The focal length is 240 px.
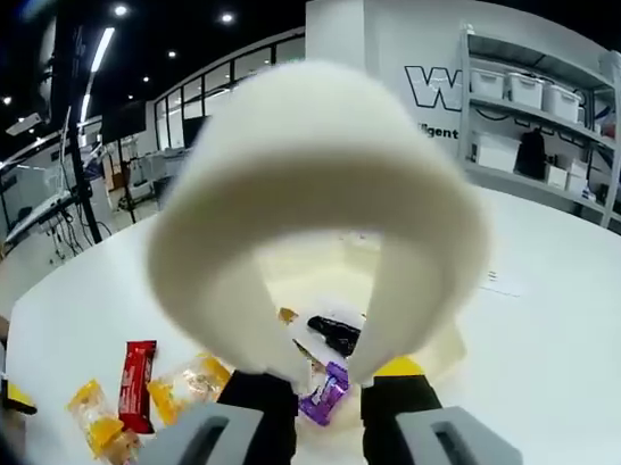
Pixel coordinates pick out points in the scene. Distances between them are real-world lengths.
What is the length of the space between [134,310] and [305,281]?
0.23m

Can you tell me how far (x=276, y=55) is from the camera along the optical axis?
2.82 meters

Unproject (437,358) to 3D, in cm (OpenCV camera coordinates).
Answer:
(10.1, 10.2, 15.4)

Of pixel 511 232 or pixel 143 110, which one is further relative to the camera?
pixel 143 110

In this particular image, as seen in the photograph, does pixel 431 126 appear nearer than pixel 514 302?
No

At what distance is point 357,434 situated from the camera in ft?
0.40

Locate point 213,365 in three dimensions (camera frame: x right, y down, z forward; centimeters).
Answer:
(-8.1, 10.7, 16.2)

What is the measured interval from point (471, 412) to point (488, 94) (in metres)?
2.04

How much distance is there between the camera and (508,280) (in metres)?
0.25

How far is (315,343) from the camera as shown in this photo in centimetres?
17.3

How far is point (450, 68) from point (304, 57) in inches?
76.59

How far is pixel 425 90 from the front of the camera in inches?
72.86

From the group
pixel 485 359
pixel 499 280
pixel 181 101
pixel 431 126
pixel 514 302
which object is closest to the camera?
pixel 485 359

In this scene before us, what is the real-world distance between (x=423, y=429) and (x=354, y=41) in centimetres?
261.7

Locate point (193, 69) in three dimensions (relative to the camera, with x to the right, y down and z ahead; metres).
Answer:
(-2.433, -3.335, 3.659)

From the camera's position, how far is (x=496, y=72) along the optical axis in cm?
130.6

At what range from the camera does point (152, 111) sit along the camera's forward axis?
14.112 ft

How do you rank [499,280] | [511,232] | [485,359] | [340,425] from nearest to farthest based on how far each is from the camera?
[340,425], [485,359], [499,280], [511,232]

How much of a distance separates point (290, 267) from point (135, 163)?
4719mm

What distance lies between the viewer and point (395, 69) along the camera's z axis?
1.91 metres

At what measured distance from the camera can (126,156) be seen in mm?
3335

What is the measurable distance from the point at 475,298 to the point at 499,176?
173.9cm
